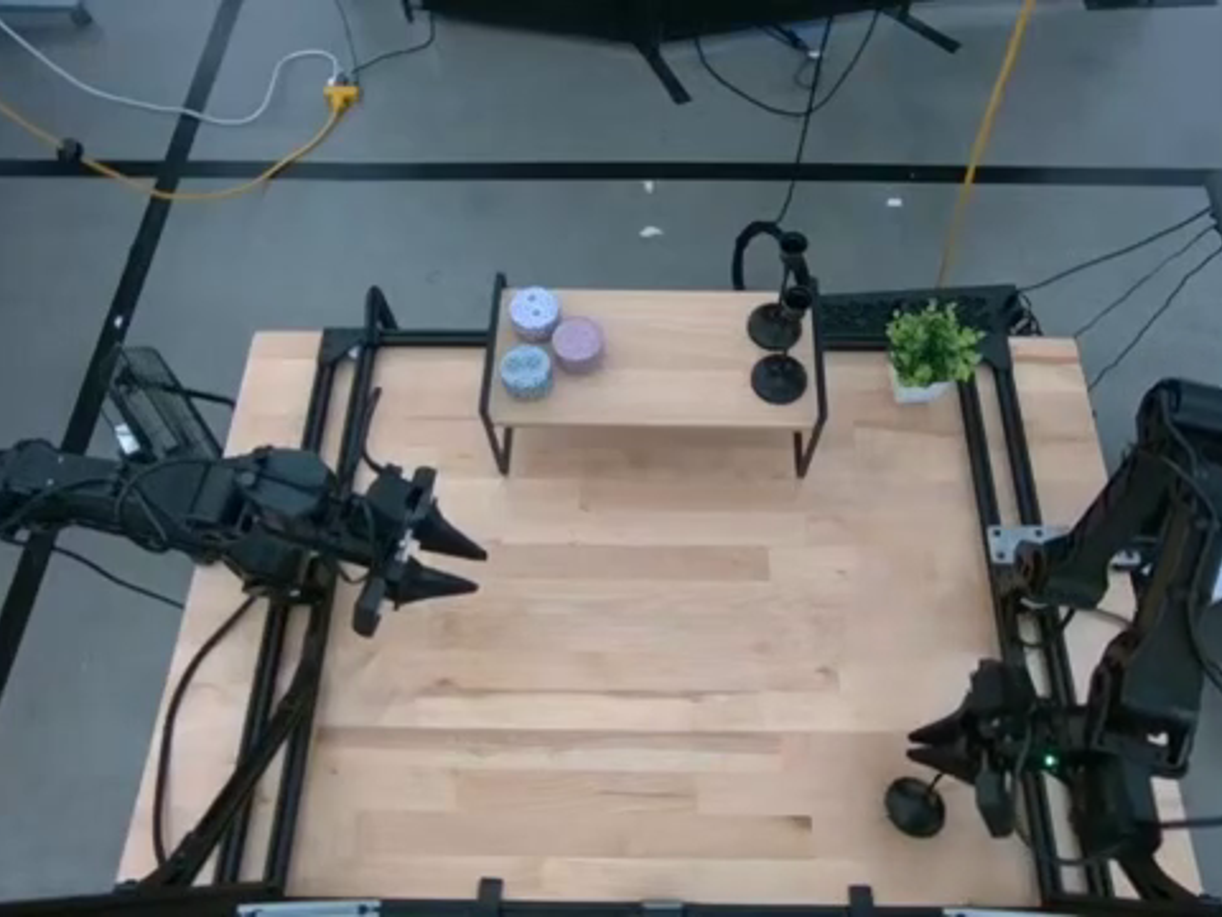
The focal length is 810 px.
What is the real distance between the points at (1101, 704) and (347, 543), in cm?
68.5
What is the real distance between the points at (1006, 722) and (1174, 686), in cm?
13.5
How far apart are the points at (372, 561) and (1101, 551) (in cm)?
74.4
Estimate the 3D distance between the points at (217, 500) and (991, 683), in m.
0.729
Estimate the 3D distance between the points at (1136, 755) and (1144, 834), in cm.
6.2
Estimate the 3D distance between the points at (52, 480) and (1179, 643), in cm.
100.8
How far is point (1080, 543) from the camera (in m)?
0.857
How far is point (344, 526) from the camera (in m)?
0.754
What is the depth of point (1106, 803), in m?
0.671
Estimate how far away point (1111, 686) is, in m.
0.686
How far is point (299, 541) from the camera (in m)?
0.764
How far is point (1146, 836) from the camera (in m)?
0.657
